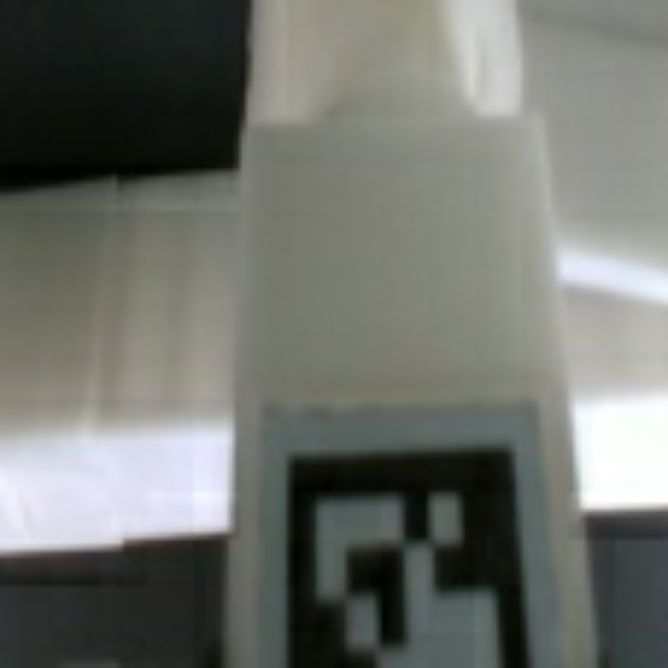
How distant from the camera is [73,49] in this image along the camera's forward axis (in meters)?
0.153

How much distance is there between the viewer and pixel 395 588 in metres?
0.073

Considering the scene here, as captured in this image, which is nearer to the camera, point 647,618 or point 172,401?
point 172,401

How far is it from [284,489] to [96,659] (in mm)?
207

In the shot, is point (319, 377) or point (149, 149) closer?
point (319, 377)

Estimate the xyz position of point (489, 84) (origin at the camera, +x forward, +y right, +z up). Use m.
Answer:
(0.108, 0.018, 0.017)

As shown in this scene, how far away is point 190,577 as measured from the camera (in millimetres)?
243

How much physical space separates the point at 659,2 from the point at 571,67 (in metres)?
0.015

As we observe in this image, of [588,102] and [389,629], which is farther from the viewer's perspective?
[588,102]

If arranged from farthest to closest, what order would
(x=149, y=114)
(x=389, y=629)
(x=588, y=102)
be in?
(x=149, y=114) → (x=588, y=102) → (x=389, y=629)

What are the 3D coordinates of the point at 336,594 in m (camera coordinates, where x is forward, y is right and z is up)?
(0.073, 0.000, -0.011)

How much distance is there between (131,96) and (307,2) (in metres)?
0.061

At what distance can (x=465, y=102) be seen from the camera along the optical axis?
9.6cm

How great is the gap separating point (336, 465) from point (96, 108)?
3.83 inches

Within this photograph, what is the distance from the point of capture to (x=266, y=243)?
8.1 centimetres

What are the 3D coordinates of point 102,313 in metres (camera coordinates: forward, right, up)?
(0.159, -0.040, 0.002)

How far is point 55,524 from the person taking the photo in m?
0.163

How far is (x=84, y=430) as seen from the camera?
152 millimetres

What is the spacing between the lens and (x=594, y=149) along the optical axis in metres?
0.135

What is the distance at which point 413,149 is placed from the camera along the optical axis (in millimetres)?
84

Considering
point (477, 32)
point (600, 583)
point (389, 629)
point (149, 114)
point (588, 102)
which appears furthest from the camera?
point (600, 583)
